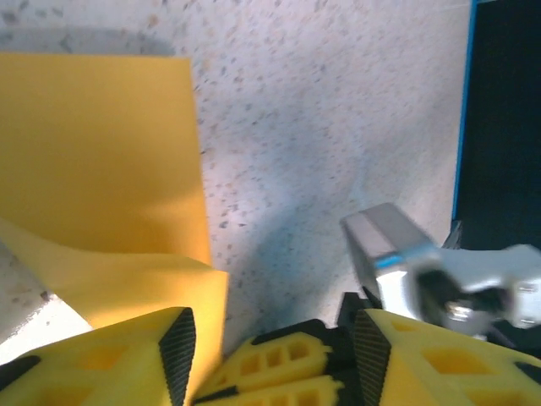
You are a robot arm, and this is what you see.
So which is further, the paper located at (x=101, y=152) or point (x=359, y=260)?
Point (x=359, y=260)
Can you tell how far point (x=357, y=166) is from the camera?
24.5 centimetres
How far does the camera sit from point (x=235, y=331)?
16.7 centimetres
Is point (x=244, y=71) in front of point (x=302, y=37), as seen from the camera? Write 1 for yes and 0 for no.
1
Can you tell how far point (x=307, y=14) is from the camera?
17.3 centimetres
